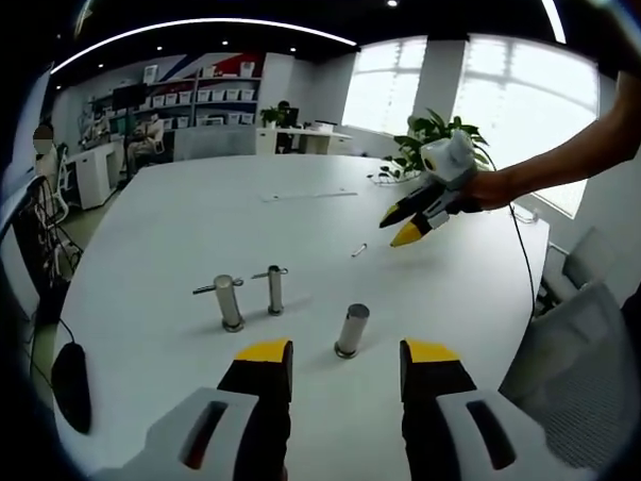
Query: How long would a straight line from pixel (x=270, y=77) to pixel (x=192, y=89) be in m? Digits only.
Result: 1.81
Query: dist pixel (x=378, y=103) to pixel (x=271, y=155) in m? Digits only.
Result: 3.08
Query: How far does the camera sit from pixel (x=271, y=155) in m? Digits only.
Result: 1.05
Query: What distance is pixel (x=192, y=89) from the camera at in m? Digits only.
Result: 3.44
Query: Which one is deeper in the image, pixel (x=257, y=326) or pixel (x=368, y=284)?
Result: pixel (x=368, y=284)
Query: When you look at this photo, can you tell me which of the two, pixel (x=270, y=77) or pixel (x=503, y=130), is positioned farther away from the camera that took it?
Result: pixel (x=270, y=77)
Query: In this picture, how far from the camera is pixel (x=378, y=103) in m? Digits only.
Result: 3.17
